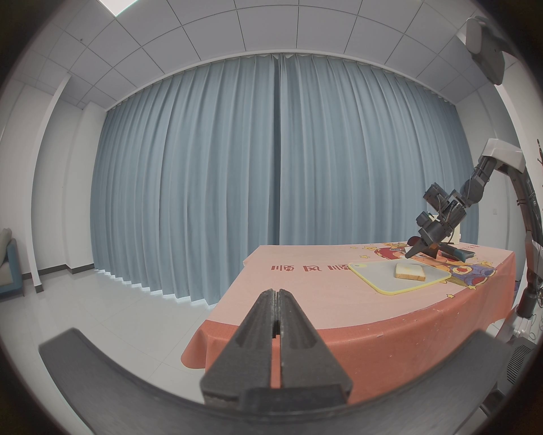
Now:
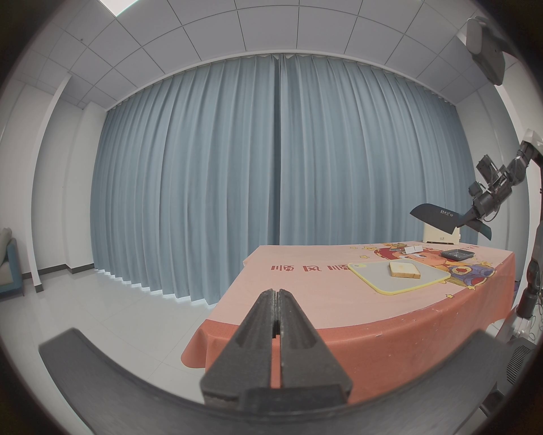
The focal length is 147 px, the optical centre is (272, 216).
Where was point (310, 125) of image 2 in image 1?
[309, 125]
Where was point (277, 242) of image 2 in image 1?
[277, 242]
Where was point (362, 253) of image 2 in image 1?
[363, 253]
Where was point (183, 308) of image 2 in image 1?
[183, 308]
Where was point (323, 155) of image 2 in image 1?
[323, 155]
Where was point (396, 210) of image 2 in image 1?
[396, 210]
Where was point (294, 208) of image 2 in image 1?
[294, 208]
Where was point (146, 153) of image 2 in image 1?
[145, 153]
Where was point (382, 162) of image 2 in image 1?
[382, 161]
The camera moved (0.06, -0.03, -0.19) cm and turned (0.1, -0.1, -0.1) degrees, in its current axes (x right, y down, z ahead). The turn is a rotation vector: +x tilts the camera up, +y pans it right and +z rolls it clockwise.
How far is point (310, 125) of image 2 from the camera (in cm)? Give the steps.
In image 1: (309, 125)
Lens distortion: too large to triangulate
Depth by eye ≈ 115.9 cm
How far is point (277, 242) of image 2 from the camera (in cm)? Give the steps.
In image 1: (277, 242)
Lens distortion: small
Without the rotation = (277, 242) rotated by (-0.1, 0.1, 0.1) degrees = (277, 242)
Shift in x = 277 - 277 = 0 px, too small to triangulate
Depth by eye ≈ 118.3 cm
